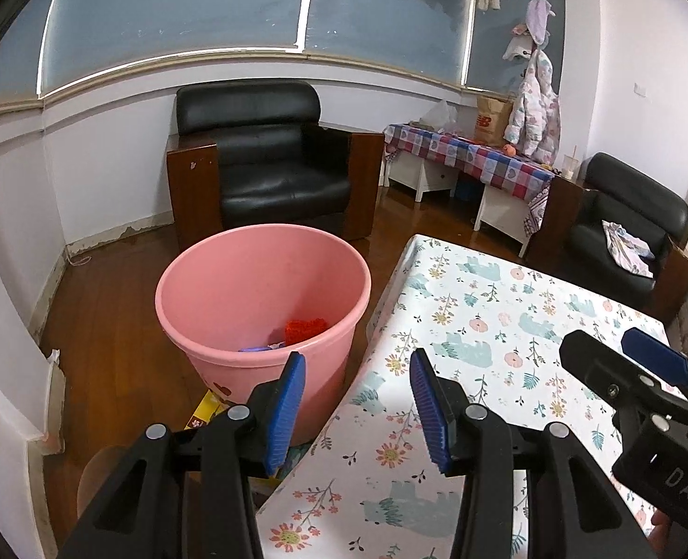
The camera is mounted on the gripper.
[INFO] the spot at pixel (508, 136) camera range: 1422 mm.
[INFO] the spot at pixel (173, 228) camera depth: 1448 mm.
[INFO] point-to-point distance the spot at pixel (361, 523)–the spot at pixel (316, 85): 1919 mm.
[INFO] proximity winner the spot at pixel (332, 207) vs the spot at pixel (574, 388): The spot at pixel (574, 388).
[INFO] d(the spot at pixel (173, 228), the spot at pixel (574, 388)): 1781 mm.
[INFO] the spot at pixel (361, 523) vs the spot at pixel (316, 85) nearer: The spot at pixel (361, 523).
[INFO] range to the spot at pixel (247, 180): 1080 mm.
